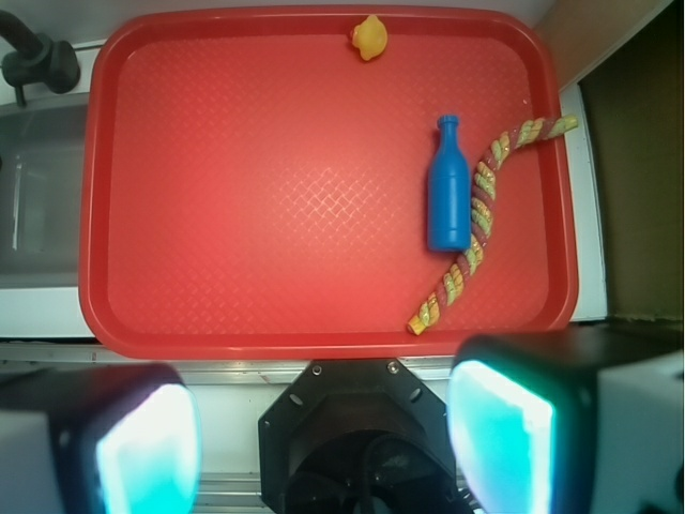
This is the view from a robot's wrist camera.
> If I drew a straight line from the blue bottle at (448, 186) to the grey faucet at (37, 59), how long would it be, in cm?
35.7 centimetres.
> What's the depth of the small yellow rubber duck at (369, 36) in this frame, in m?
0.290 metres.
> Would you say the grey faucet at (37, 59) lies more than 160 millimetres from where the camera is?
Yes.
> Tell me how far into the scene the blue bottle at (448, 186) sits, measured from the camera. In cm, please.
26.6 centimetres.
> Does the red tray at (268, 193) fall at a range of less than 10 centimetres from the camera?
No.
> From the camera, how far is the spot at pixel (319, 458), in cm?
20.1 centimetres.
